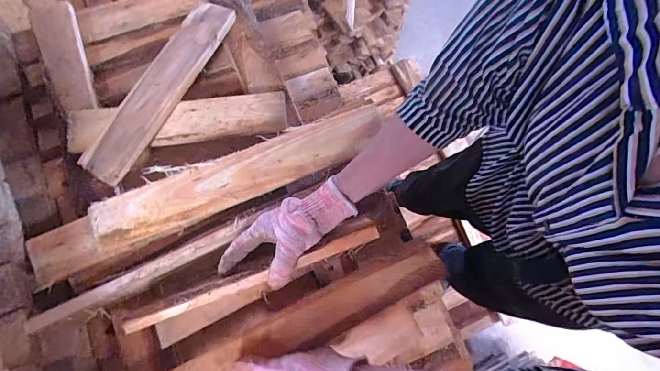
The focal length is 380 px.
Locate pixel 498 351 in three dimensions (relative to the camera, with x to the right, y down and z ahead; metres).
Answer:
(0.906, 0.893, 2.030)

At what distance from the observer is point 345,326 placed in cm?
48.1

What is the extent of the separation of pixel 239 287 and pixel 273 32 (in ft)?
1.52

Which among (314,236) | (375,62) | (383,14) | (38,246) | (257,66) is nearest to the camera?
(314,236)

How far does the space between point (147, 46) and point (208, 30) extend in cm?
14.1

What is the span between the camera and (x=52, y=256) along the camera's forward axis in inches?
19.49

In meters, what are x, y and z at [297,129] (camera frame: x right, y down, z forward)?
(-0.046, -0.078, 0.526)

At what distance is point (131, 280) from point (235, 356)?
164 millimetres

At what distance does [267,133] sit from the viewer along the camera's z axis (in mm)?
588

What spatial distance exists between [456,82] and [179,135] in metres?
0.41

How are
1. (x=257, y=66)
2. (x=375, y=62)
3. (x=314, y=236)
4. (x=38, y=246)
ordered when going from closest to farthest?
(x=314, y=236), (x=38, y=246), (x=257, y=66), (x=375, y=62)

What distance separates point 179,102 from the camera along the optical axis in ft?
1.93

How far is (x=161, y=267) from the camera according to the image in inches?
19.13

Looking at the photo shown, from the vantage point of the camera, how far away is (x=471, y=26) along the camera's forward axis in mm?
343

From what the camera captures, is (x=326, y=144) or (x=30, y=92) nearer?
(x=326, y=144)

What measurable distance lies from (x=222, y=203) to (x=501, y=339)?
2.05 meters

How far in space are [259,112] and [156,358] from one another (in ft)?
1.25

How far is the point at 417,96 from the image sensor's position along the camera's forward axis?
0.42m

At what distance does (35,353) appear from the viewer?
48.4 cm

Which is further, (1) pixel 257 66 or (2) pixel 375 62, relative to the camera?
(2) pixel 375 62

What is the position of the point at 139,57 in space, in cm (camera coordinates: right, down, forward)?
(-34.4, -23.2, 68.0)

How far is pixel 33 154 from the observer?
61.9 cm

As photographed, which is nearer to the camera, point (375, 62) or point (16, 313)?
point (16, 313)
